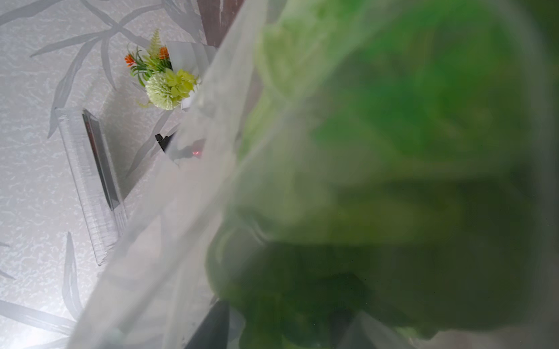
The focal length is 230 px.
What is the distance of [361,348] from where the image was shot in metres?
0.066

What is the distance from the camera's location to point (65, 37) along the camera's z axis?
59.0cm

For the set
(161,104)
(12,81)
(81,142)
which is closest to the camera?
(161,104)

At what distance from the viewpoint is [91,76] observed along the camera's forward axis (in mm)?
613

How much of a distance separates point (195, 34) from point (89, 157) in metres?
0.449

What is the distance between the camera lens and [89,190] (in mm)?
523

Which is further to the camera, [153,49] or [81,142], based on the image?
[81,142]

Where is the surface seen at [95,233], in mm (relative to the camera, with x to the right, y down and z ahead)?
(-435, 131, 524)

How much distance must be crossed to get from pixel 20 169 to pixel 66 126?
0.666 feet

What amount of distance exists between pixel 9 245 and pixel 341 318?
856 mm

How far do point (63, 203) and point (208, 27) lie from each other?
581mm

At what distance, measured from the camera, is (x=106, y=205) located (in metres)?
0.541

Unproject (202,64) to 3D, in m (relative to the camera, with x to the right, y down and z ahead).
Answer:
(-0.161, -0.212, 0.474)

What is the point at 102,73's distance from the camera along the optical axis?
0.623m

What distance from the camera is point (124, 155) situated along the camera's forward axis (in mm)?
647

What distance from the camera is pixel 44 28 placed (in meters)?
0.574

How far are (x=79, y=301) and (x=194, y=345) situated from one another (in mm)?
811

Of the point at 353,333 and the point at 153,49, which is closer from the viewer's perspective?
the point at 353,333

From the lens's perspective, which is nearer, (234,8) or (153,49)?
(234,8)

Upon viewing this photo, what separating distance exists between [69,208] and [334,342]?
785 mm

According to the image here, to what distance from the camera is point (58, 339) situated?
23.40 inches

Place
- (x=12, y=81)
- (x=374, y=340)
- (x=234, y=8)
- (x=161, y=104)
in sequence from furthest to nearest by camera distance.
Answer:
(x=12, y=81), (x=161, y=104), (x=234, y=8), (x=374, y=340)

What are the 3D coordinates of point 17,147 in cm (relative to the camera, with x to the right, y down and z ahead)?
(-65.6, -6.3, 55.8)
